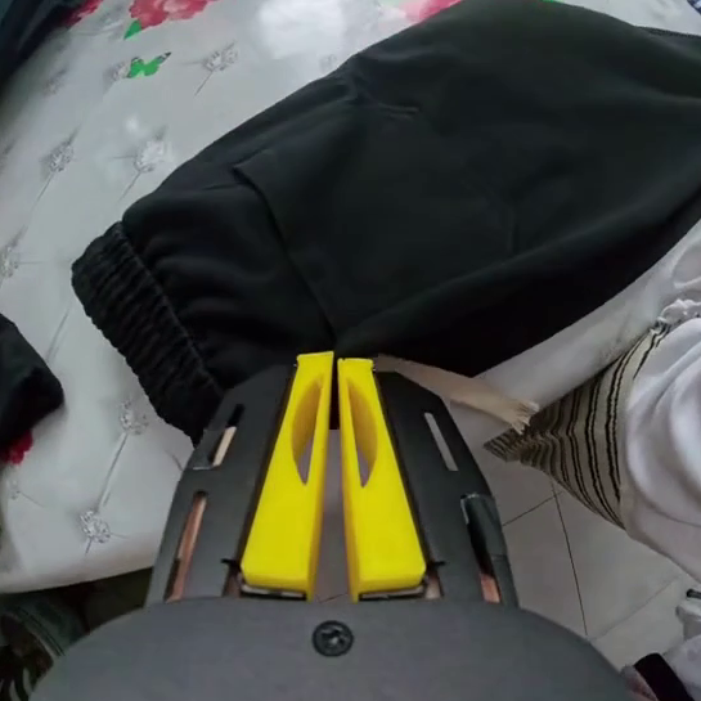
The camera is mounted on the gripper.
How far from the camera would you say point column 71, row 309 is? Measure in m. roughly 0.255 meters
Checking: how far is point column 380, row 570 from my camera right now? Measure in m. roughly 0.061 meters
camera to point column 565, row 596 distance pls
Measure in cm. roughly 95.5 centimeters
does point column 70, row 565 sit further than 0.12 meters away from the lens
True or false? true
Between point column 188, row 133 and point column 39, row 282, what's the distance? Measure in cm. roughly 19.3 centimeters
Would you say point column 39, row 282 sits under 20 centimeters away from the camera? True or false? false
